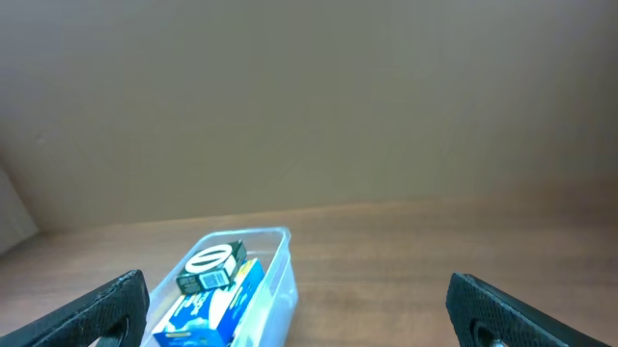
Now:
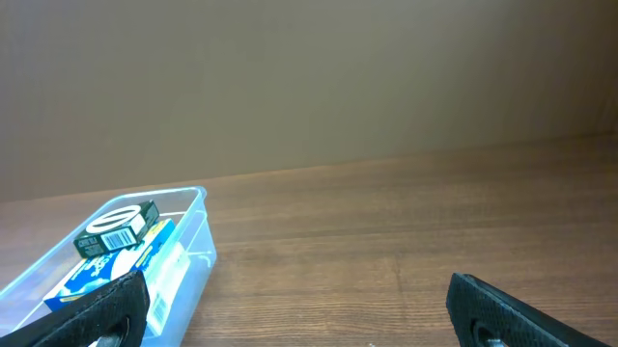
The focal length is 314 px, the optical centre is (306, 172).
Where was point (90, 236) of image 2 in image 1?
[190, 275]
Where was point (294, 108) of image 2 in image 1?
[369, 145]
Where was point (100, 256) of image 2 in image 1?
[198, 294]
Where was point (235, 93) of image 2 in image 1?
[310, 132]
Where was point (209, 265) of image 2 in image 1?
[291, 305]
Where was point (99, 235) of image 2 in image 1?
[198, 275]
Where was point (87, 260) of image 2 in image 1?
[186, 297]
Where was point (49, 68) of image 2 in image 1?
[151, 114]
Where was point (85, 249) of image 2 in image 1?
[185, 286]
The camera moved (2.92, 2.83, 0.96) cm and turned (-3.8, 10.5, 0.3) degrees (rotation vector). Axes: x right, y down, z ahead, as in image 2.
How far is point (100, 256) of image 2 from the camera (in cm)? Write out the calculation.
In image 1: (198, 294)
Lens distortion: small
With the camera's turn undone = (198, 294) rotated by (3.8, -10.5, -0.3) degrees = (133, 280)
Shift in x = 133 - 100 = 33 px
Pixels from centre = 133 - 306 = -173 px
Depth = (focal length × move right - pixels from centre × move ahead) / shift = (314 × 2.92 - (-173) × 0.96) / 33 = (916.88 - (-166.08)) / 33 = 1082.96 / 33 = 32.8 cm
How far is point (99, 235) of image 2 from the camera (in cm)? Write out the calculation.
In image 1: (198, 275)
Lens distortion: small
With the camera's turn undone = (198, 275) rotated by (3.8, -10.5, -0.3) degrees = (132, 261)
Shift in x = 132 - 99 = 33 px
Pixels from centre = 132 - 306 = -174 px
Depth = (focal length × move right - pixels from centre × move ahead) / shift = (314 × 2.92 - (-174) × 0.96) / 33 = (916.88 - (-167.04)) / 33 = 1083.92 / 33 = 32.8 cm
